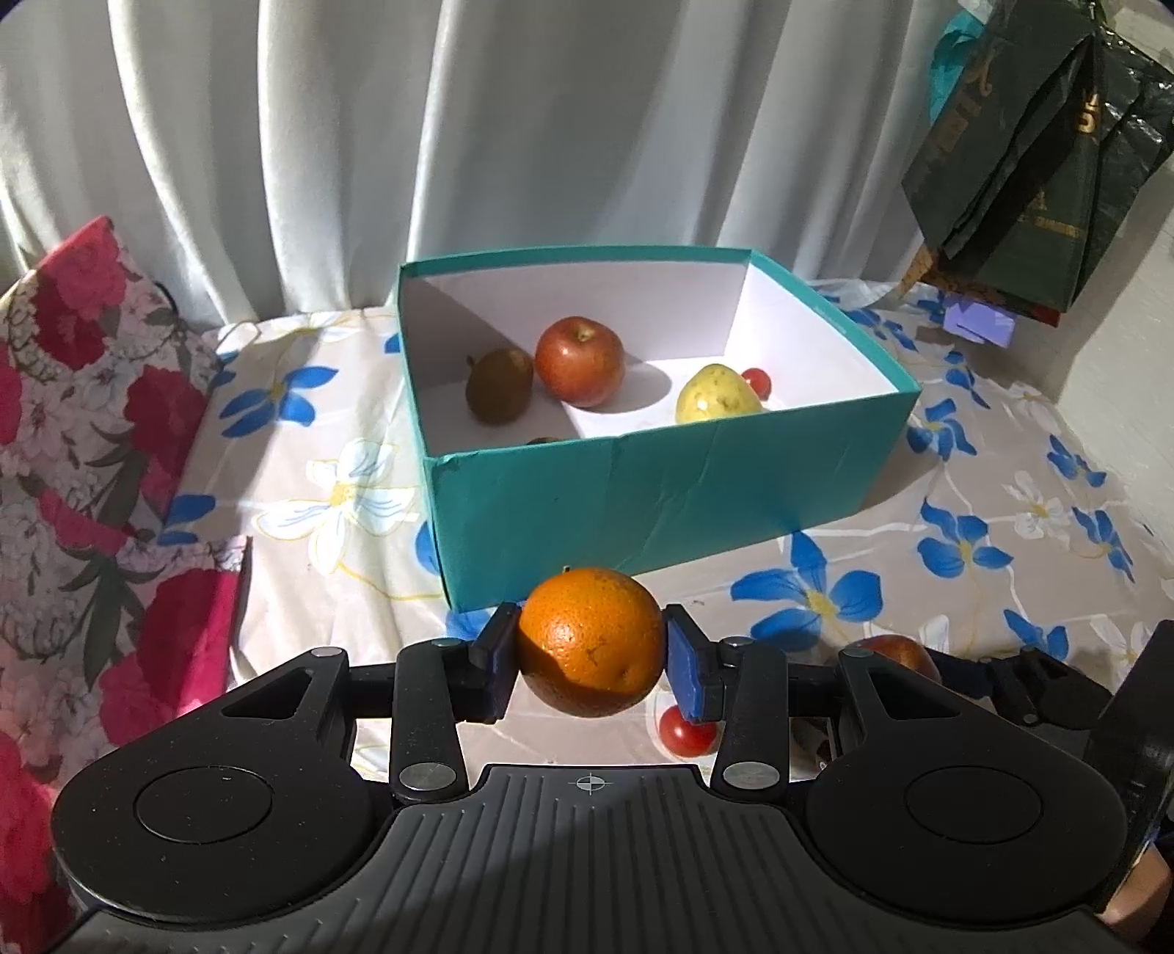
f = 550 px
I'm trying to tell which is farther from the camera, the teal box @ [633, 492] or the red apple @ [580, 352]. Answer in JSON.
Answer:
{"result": "red apple"}
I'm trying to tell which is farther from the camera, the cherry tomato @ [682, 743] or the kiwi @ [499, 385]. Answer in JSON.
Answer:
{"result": "kiwi"}
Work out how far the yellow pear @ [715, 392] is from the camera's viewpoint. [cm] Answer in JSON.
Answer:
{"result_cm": 34.7}
